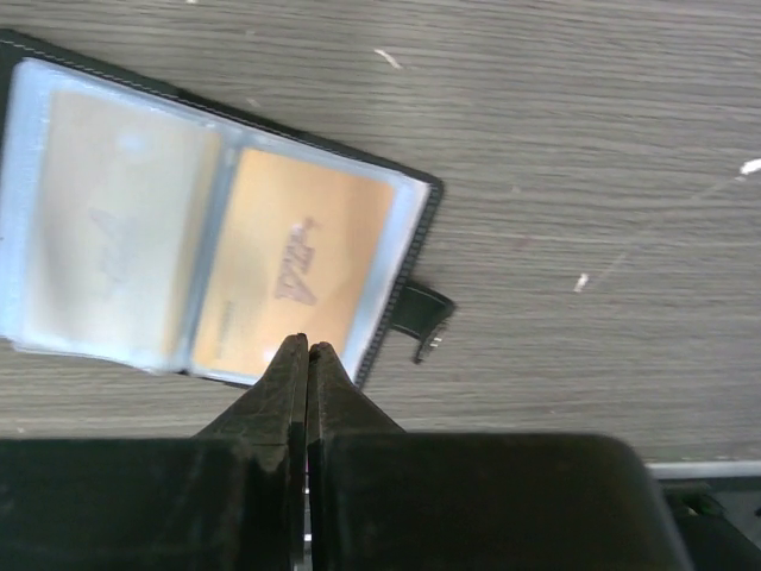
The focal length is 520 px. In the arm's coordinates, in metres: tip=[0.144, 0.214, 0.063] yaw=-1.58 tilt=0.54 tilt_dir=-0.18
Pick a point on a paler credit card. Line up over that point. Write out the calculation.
Paler credit card: pixel (113, 226)
Going straight down, the gripper lands at: (297, 294)
Gap right in the image ≈ -0.065 m
Gap up in the image ≈ 0.027 m
Image right, in the arm's axes = (cos(yaw), sin(yaw)) = (cos(-1.58), sin(-1.58)) = (-0.009, -1.000)
Image up, in the arm's axes = (-sin(yaw), cos(yaw)) = (1.000, -0.009)
Move = gap right · image right + gap up · image up = -0.065 · (-0.009, -1.000) + 0.027 · (1.000, -0.009) = (0.028, 0.065) m
Target = tip + move = (0.144, 0.214) + (0.028, 0.065) = (0.172, 0.279) m
Length of the move = √(0.028² + 0.065²) = 0.071 m
Already lined up (within 0.02 m)? 0.071 ≥ 0.02, so no
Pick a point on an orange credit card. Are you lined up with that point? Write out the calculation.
Orange credit card: pixel (297, 256)
Going straight down, the gripper lands at: (297, 294)
Gap right in the image ≈ 0.001 m
Gap up in the image ≈ 0.015 m
Image right, in the arm's axes = (cos(yaw), sin(yaw)) = (cos(-1.58), sin(-1.58)) = (-0.009, -1.000)
Image up, in the arm's axes = (-sin(yaw), cos(yaw)) = (1.000, -0.009)
Move = gap right · image right + gap up · image up = 0.001 · (-0.009, -1.000) + 0.015 · (1.000, -0.009) = (0.015, -0.001) m
Target = tip + move = (0.144, 0.214) + (0.015, -0.001) = (0.159, 0.213) m
Length of the move = √(0.015² + (-0.001)²) = 0.015 m
Lined up (within 0.02 m)? 0.015 < 0.02, so yes
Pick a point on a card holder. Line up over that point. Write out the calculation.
Card holder: pixel (0, 202)
Going straight down, the gripper lands at: (297, 294)
Gap right in the image ≈ -0.100 m
Gap up in the image ≈ 0.037 m
Image right, in the arm's axes = (cos(yaw), sin(yaw)) = (cos(-1.58), sin(-1.58)) = (-0.009, -1.000)
Image up, in the arm's axes = (-sin(yaw), cos(yaw)) = (1.000, -0.009)
Move = gap right · image right + gap up · image up = -0.100 · (-0.009, -1.000) + 0.037 · (1.000, -0.009) = (0.038, 0.100) m
Target = tip + move = (0.144, 0.214) + (0.038, 0.100) = (0.182, 0.314) m
Length of the move = √(0.038² + 0.100²) = 0.107 m
Already lined up (within 0.02 m)? 0.107 ≥ 0.02, so no
